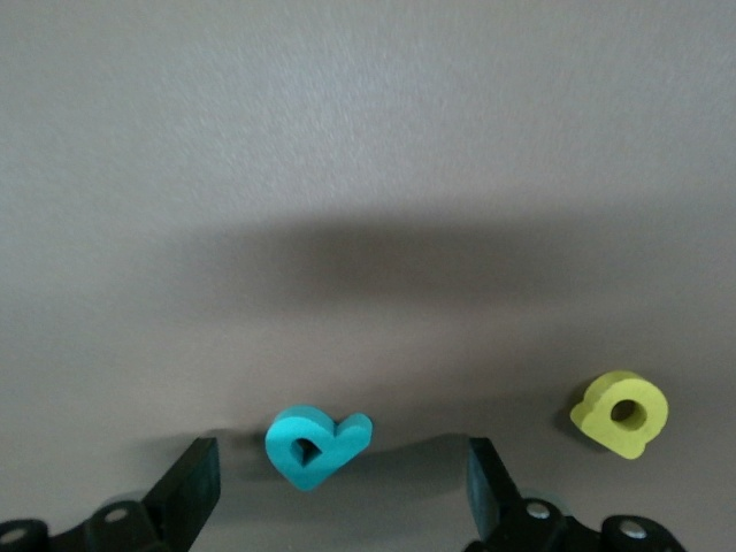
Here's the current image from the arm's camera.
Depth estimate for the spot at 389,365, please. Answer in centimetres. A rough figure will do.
That's 14cm.

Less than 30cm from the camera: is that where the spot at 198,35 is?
Yes.

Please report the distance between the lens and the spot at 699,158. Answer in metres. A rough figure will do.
0.13m.

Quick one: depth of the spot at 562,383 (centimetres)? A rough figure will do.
I'd say 15cm.

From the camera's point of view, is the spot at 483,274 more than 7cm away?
Yes.

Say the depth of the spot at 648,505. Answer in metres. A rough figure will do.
Maybe 0.15m.

